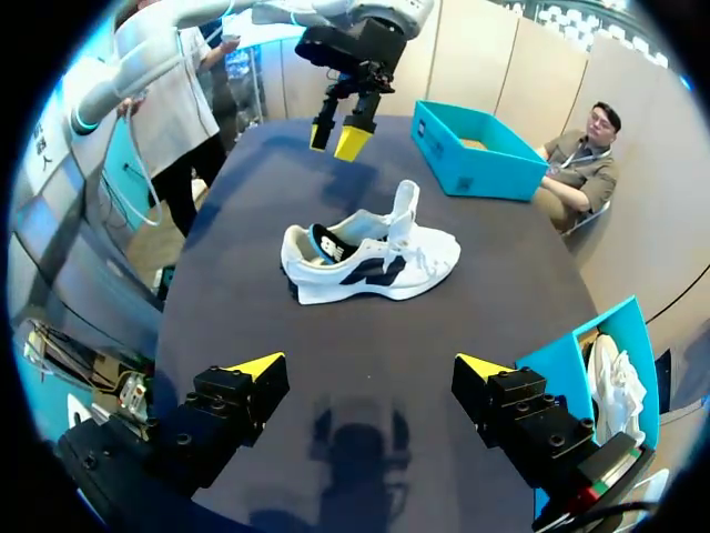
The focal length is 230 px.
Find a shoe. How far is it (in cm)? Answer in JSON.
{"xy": [385, 255], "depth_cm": 32.0}
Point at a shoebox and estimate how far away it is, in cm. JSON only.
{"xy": [477, 156], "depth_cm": 43.7}
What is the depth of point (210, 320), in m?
0.334
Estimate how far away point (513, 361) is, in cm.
32.1
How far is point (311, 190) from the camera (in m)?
0.520
